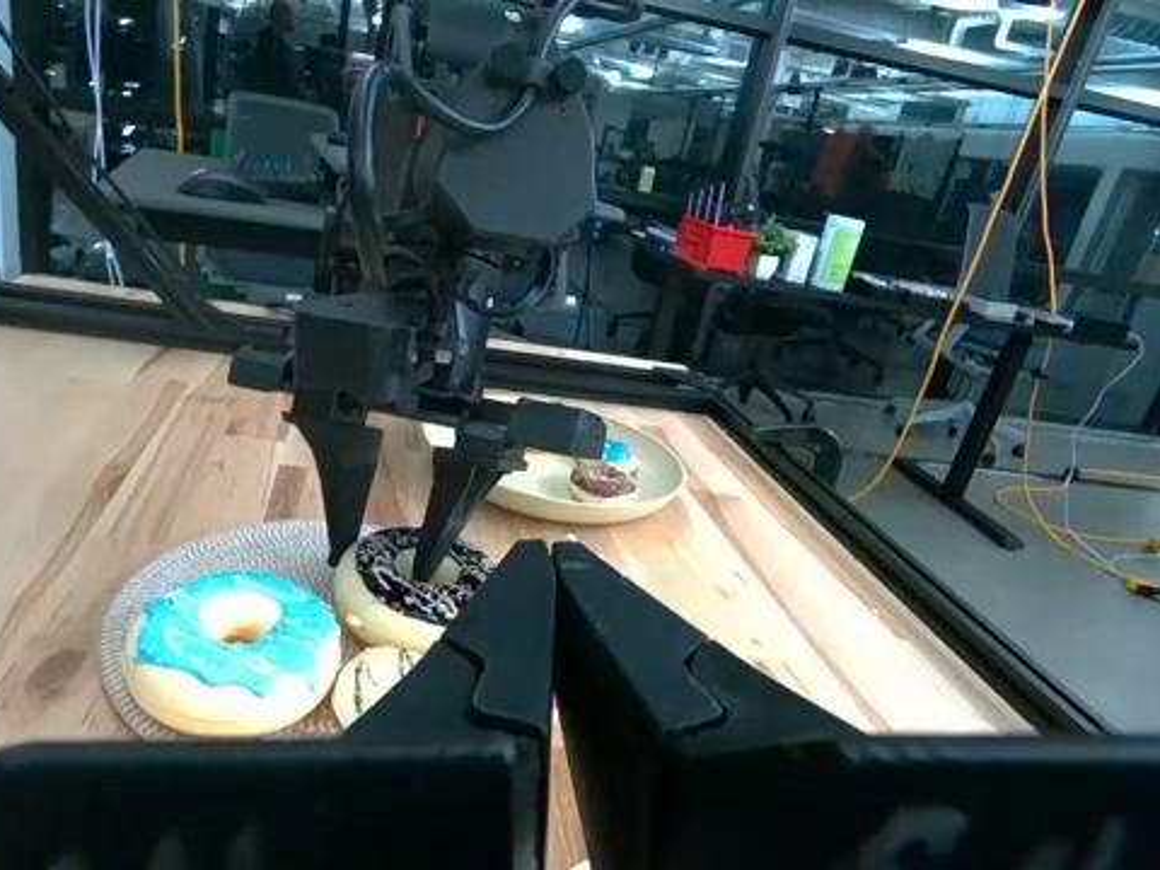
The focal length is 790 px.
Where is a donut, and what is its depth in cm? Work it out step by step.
Location: (235, 639)
Edge pixels: (126, 653), (339, 653)
Size in pixels = 339 − 126 = 213 px
Actual size ≈ 8.1 cm
Depth = focal length × actual size ÷ size in pixels = 790 × 8.1 ÷ 213 = 30.0 cm
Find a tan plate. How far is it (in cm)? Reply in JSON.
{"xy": [530, 491], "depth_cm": 55.1}
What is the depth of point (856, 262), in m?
2.829
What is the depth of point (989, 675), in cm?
44.0
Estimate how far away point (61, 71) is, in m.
3.154
